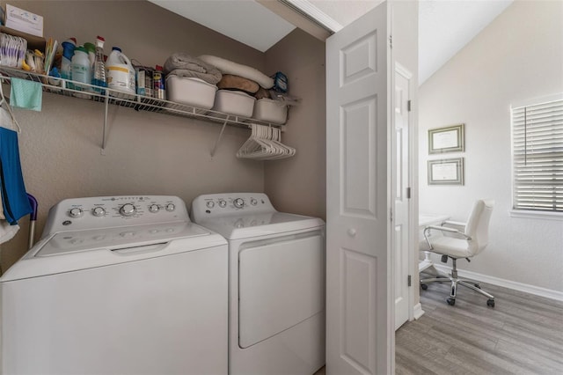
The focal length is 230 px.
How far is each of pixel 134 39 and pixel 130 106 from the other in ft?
1.58

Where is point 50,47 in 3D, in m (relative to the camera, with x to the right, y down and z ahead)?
(-1.10, -0.66, 1.11)

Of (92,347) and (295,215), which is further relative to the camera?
(295,215)

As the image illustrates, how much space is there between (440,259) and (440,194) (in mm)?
885

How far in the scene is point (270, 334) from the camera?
127cm

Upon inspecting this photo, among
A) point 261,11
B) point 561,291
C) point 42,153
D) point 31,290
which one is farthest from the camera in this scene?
point 561,291

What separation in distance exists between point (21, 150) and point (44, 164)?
0.11 meters

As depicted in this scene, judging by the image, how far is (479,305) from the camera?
2275mm

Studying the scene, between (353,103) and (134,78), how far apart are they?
1.24 meters

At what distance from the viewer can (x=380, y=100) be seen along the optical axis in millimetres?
1131

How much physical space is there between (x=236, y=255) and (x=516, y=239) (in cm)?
320

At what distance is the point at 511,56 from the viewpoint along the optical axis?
2.60 meters

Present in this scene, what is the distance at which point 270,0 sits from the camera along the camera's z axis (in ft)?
3.82

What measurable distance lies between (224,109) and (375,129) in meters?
1.03

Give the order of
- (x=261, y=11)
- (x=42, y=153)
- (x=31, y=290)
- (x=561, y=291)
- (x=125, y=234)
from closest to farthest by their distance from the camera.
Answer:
(x=31, y=290), (x=125, y=234), (x=42, y=153), (x=261, y=11), (x=561, y=291)

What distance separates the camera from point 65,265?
0.79 m

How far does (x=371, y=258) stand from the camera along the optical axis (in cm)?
119

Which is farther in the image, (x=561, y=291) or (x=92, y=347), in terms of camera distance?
(x=561, y=291)

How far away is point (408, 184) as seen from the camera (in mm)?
2031

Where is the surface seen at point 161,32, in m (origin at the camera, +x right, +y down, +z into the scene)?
(-0.90, -1.16, 1.74)

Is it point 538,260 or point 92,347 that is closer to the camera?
point 92,347

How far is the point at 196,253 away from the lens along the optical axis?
3.41ft

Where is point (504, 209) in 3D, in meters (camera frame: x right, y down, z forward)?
(2.57, 0.26, 2.68)
